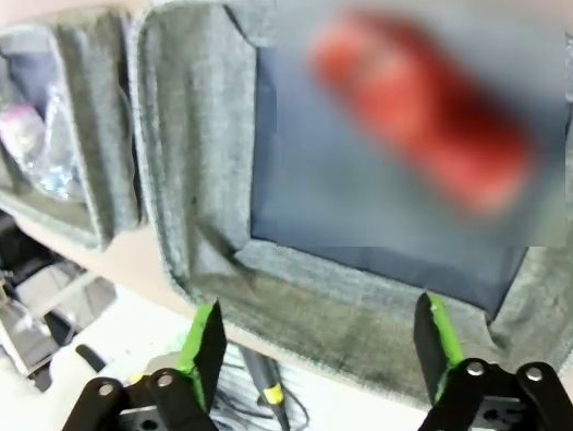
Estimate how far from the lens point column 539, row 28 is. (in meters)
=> Roughly 0.175 metres
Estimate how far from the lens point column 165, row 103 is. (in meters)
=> Roughly 0.244 metres
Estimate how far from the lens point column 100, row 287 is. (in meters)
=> Roughly 2.261 metres
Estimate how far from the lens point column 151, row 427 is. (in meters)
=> Roughly 0.094 metres
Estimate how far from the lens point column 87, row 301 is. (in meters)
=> Roughly 2.312 metres
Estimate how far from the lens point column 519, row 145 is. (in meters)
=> Roughly 0.170 metres
